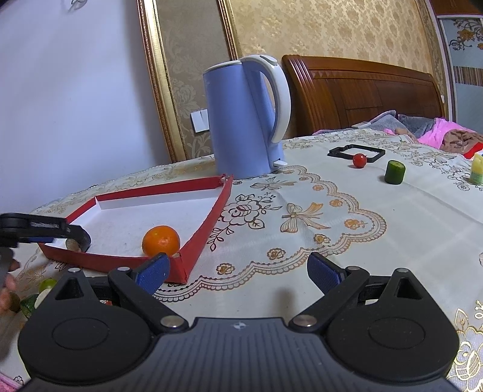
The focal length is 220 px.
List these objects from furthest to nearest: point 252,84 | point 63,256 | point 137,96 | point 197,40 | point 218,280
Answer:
point 137,96
point 197,40
point 252,84
point 63,256
point 218,280

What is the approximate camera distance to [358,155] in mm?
374

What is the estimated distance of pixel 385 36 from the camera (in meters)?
1.098

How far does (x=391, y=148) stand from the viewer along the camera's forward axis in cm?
44.4

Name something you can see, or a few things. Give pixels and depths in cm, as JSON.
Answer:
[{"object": "tabletop", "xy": [332, 229], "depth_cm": 23.4}, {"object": "small tomato", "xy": [359, 160], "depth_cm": 37.0}]

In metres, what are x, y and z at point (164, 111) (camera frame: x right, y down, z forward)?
(-0.299, -0.361, 0.831)

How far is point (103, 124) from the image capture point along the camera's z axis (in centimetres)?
85.1

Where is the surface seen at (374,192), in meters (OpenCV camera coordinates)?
(0.195, -0.011, 0.284)

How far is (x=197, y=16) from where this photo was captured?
29.21 inches

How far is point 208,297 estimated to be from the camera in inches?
7.23

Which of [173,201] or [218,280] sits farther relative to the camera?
[173,201]

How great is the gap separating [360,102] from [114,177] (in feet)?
4.484

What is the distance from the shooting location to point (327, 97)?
997 millimetres

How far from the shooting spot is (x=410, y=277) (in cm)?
7.0

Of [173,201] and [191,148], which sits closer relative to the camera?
[173,201]

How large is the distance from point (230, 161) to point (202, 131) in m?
0.552

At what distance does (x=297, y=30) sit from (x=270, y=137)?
991 millimetres

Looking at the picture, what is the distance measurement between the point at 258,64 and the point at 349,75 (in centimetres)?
102.4
